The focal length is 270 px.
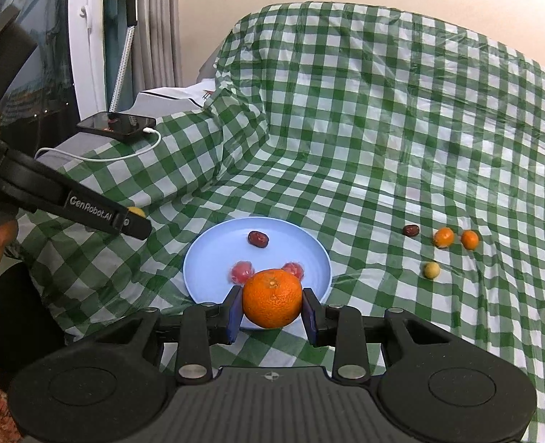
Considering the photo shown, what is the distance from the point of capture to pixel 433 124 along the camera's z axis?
51.9 centimetres

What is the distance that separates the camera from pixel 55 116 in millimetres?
1015

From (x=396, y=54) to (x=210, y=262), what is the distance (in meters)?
0.60

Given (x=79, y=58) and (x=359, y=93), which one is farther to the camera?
(x=79, y=58)

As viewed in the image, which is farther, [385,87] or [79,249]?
[385,87]

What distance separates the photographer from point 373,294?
0.34 m

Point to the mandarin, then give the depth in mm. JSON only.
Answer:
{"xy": [272, 298], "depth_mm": 127}

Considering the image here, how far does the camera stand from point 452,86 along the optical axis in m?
0.47

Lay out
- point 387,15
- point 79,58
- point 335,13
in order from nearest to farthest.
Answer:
1. point 387,15
2. point 335,13
3. point 79,58

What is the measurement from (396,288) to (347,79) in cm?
48.8

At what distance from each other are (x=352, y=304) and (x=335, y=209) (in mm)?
207

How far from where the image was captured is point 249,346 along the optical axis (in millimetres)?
281

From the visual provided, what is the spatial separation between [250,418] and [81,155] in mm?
408

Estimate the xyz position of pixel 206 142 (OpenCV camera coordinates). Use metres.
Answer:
(-0.127, -0.153, 0.497)

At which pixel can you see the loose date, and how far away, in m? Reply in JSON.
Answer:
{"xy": [411, 229], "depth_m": 0.430}

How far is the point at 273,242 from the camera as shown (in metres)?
0.41

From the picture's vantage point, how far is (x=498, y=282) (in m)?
0.33

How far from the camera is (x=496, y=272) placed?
1.146 ft

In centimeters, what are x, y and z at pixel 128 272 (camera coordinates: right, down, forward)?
(-18.3, 6.3, 30.3)
